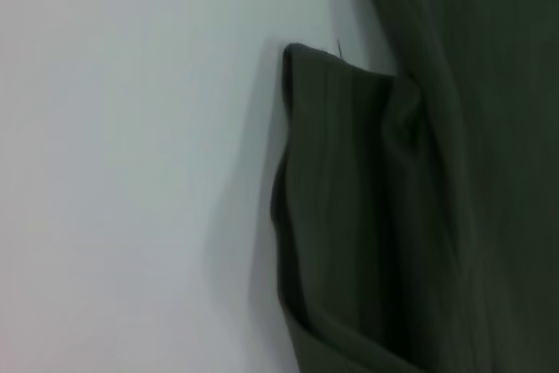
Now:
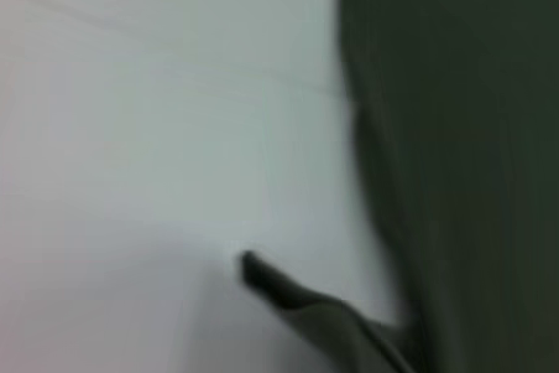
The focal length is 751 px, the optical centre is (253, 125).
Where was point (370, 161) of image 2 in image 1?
out of view
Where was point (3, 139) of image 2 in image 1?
out of view
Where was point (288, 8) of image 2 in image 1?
out of view
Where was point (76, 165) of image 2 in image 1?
out of view
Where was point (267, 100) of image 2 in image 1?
out of view
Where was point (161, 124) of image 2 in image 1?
out of view
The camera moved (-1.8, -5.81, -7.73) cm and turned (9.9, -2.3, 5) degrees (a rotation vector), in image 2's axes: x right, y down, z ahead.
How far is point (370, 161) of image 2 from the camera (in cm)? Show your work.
Same point in image 1: out of view, so can't triangulate
Depth ≈ 37.3 cm
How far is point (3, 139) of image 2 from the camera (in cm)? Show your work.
Same point in image 1: out of view, so can't triangulate
Depth ≈ 30.0 cm
